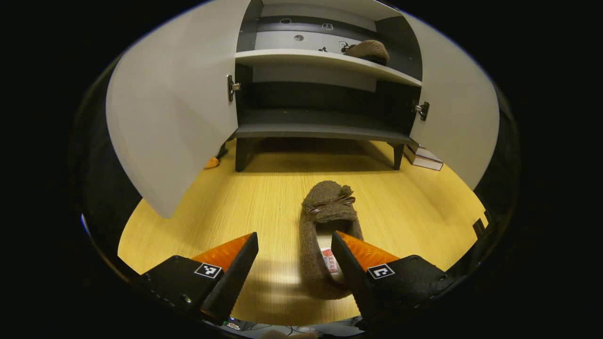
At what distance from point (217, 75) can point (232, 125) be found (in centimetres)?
11.2

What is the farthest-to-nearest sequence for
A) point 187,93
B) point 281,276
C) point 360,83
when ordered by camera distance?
point 360,83 → point 281,276 → point 187,93

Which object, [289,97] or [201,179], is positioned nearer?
[201,179]

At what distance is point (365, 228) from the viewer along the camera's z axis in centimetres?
23.4

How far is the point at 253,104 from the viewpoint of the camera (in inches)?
18.48

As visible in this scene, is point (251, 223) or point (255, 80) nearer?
point (251, 223)

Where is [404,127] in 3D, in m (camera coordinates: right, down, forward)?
(0.296, -0.142, 0.336)

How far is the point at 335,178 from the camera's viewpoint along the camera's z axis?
0.350 metres

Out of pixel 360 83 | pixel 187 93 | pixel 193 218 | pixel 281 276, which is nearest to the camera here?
pixel 187 93

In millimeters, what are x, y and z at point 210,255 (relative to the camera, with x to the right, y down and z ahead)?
(-72, 76, 87)

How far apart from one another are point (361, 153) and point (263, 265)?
1.446 ft

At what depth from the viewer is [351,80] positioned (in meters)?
0.441

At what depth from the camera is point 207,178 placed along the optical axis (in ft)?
1.057

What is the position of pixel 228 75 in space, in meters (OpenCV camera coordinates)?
(-0.118, -0.181, 0.178)

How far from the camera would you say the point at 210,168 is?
35.3 cm

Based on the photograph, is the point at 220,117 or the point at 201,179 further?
the point at 201,179

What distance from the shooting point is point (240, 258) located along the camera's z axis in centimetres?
9.2

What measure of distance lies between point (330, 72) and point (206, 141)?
49.6 cm

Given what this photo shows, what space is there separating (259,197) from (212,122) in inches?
7.16

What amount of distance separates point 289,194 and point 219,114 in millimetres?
212

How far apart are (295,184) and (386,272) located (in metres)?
0.275

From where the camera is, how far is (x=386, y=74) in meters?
0.223

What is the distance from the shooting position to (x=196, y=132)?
0.458ft
